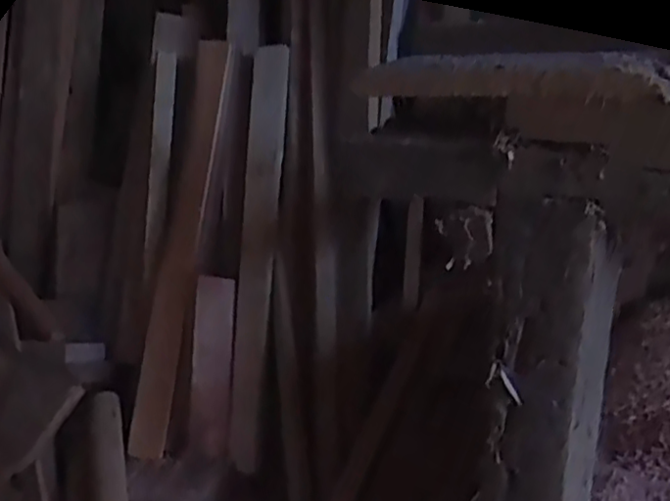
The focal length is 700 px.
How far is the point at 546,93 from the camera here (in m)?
0.53

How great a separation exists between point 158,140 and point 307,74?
9.98 inches

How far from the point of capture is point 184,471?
3.297ft

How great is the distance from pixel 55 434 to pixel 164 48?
60.7cm

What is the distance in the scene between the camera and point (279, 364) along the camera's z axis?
1.02 m

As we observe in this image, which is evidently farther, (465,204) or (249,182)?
(249,182)

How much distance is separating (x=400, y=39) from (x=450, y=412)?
553 millimetres

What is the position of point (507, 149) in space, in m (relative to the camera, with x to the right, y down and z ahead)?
(0.135, -0.079, 0.546)

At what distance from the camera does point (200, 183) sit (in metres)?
1.06

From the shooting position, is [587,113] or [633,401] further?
[633,401]

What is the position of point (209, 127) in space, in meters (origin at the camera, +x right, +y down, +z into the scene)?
(-0.192, -0.188, 1.066)

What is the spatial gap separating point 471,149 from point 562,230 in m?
0.10

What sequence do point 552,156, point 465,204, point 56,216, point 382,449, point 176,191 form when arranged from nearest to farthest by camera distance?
point 552,156 → point 465,204 → point 382,449 → point 176,191 → point 56,216

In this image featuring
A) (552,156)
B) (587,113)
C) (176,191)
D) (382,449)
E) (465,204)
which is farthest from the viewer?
(176,191)

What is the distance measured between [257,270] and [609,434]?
1.950 feet

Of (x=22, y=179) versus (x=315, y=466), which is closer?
(x=315, y=466)

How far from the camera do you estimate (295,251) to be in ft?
3.36

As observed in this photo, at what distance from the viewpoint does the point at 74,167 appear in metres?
1.28

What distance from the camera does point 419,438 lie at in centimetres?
94.5

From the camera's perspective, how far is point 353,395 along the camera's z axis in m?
1.00

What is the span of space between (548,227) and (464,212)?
0.07 metres

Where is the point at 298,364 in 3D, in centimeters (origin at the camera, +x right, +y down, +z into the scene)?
(-5.3, 16.6, 101.5)

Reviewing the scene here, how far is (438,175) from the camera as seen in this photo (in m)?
0.58
